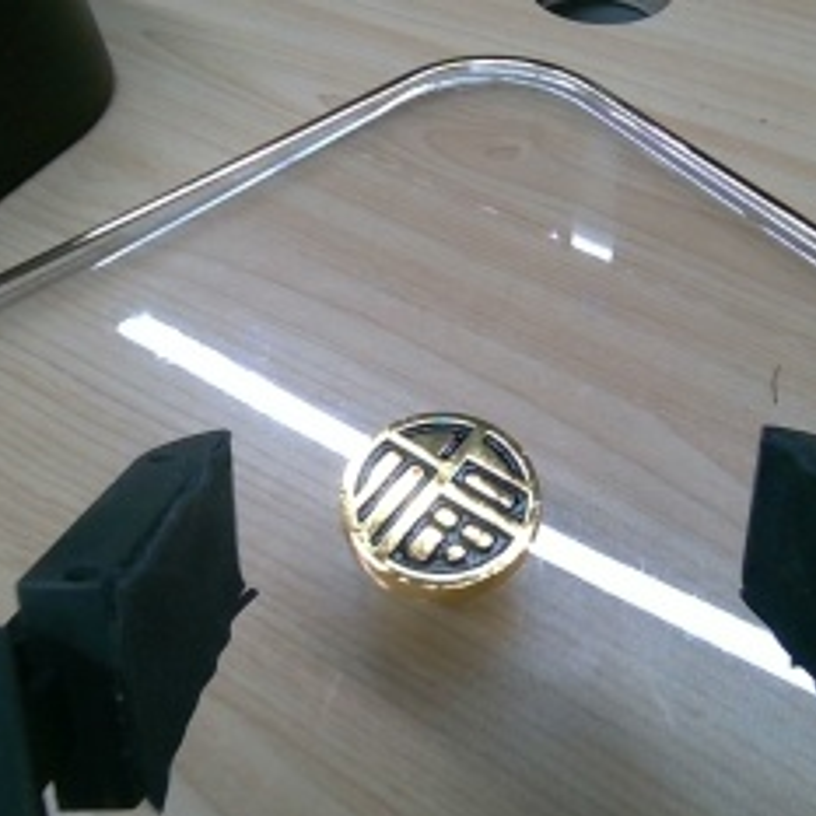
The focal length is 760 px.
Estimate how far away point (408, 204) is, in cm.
20.5
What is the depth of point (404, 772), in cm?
12.8
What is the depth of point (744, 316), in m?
0.180
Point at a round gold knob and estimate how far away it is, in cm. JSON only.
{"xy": [443, 499], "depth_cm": 12.4}
